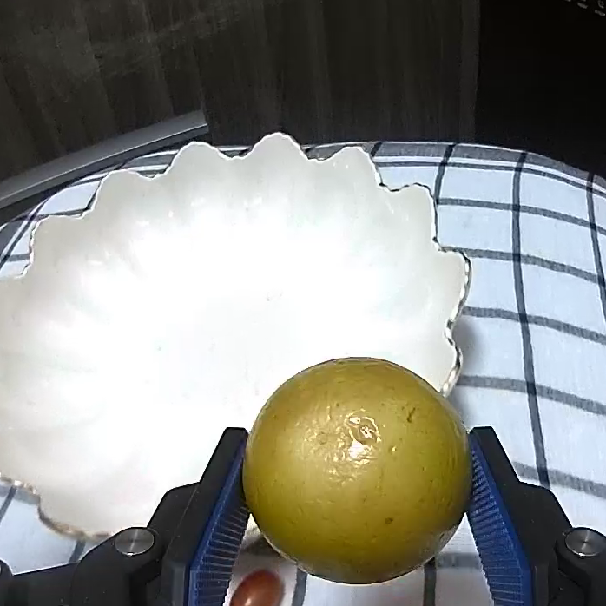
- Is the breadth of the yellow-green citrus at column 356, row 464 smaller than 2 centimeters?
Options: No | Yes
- No
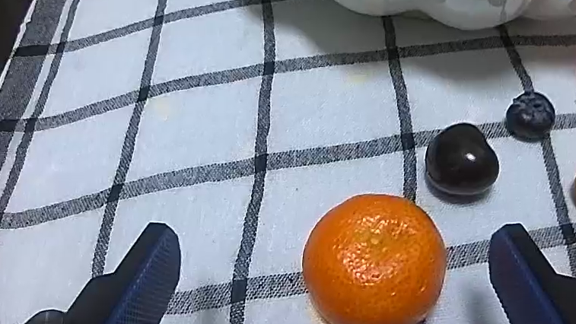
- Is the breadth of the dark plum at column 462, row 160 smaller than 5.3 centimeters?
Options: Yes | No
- Yes
